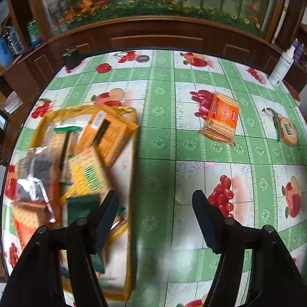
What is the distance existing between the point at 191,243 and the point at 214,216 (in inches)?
4.86

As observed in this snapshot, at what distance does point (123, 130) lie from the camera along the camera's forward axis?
189 mm

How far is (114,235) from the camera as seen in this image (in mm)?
167

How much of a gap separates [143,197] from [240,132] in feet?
0.677

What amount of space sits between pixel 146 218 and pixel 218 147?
0.516 feet

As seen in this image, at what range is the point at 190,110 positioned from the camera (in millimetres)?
257

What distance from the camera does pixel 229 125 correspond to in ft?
0.722

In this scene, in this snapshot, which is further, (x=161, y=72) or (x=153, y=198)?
(x=161, y=72)

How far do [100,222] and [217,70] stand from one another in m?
0.408

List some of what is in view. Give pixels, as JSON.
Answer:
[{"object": "tray", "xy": [130, 165]}]

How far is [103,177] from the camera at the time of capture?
6.52 inches

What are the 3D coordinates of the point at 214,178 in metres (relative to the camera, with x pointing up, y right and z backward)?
(-0.037, 0.092, -0.203)

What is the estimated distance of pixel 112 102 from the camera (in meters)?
0.268

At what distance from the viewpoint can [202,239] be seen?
0.551 feet

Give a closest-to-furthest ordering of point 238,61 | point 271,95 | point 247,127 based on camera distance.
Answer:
point 247,127 < point 271,95 < point 238,61

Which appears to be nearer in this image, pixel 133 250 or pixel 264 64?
pixel 133 250

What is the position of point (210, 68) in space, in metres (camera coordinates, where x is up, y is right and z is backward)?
(0.226, 0.148, -0.317)

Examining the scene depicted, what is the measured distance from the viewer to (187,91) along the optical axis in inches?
10.93
